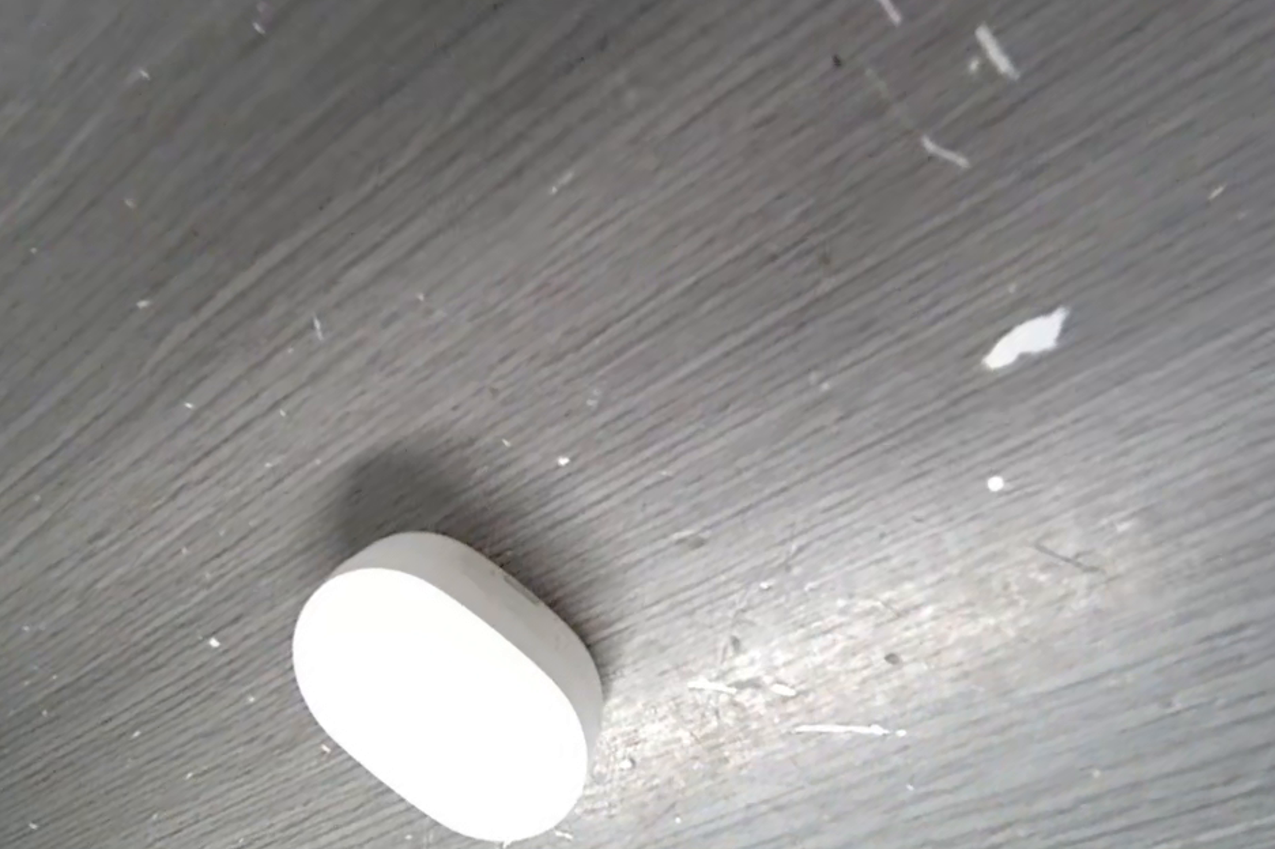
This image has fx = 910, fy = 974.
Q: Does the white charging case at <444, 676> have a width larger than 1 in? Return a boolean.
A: True
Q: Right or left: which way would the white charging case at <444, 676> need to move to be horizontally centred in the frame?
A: right
